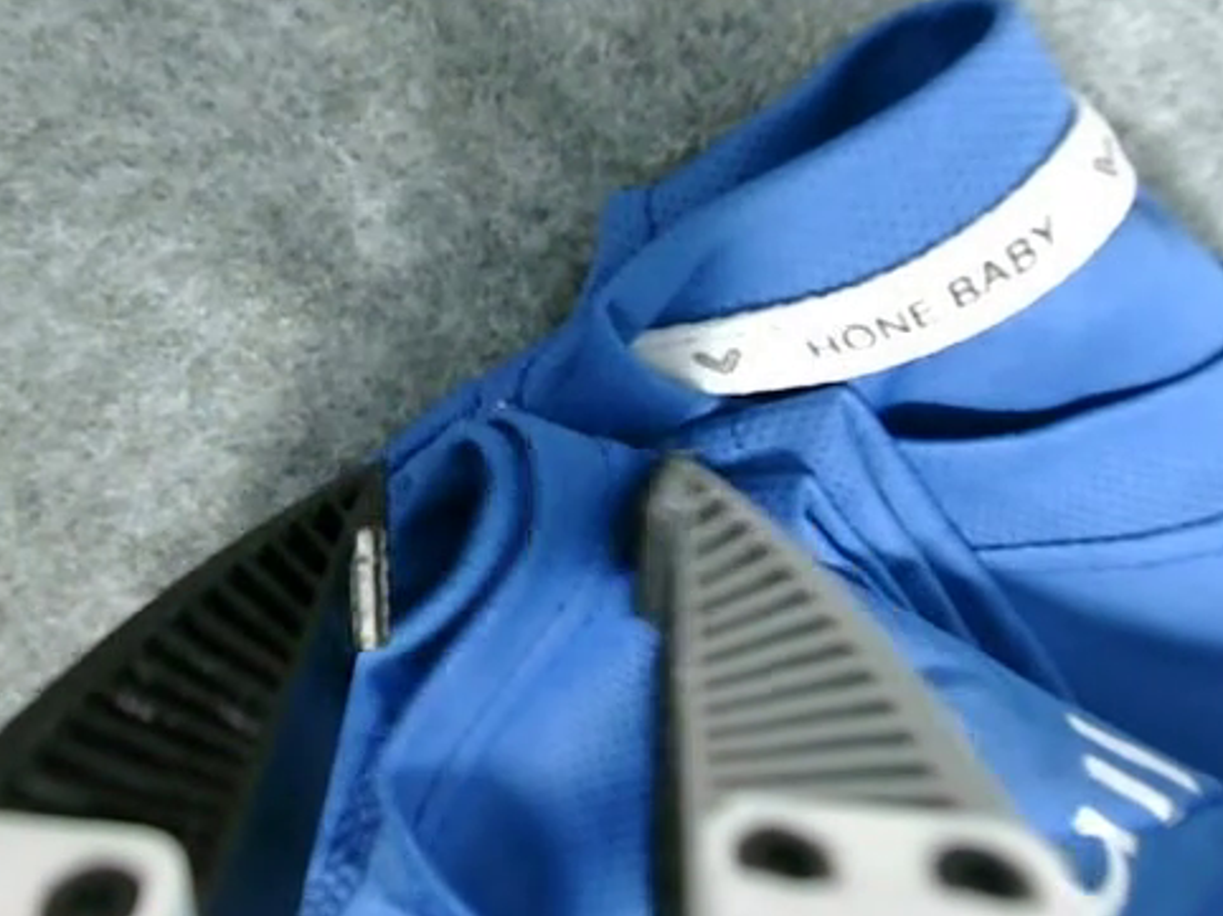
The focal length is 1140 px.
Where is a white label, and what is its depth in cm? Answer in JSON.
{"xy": [902, 315], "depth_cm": 11.4}
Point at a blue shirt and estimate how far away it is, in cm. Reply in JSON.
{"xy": [955, 554], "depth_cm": 13.1}
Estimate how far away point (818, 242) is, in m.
0.113
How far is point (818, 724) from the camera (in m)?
0.087
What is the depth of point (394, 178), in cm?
14.1
